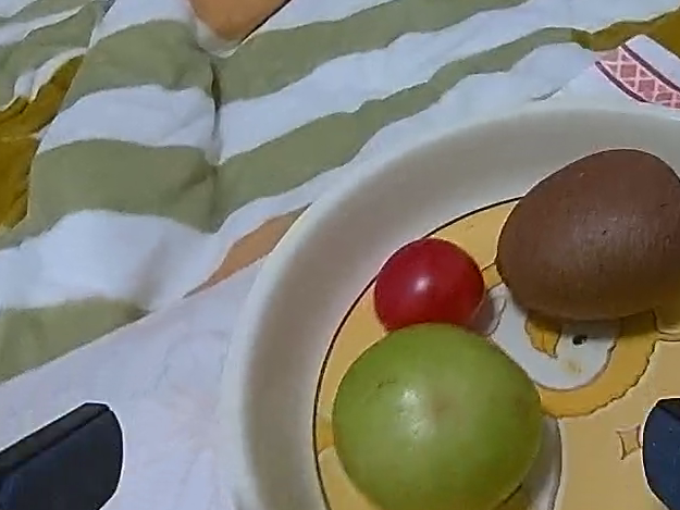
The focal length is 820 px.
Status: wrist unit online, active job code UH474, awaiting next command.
Which of the green fruit at pixel [435, 424] and the brown kiwi at pixel [603, 232] is at the greater distance from the camera?
Answer: The brown kiwi.
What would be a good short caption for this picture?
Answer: Colourful produce sits in a decorated dish beside striped fabric.
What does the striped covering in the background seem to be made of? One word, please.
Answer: Fabric
will need to grip the green fruit at pixel [435, 424], how wide is it
Give it in cm.
Answer: Around 5.1 centimeters.
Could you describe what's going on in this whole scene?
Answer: A pale, round-edged dish with a yellow cartoon-like design holds three rounded items: a small red one, a green one and a brown one. It rests on light fabric beside rumpled green-and-white striped cloth. Two dark gripper tips poke in at the lower left and right edges.
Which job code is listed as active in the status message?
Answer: Job code UH474
How far is the red cherry tomato at pixel [428, 286] from where the picture was taken (cm)?
Answer: Around 23.4 centimeters.
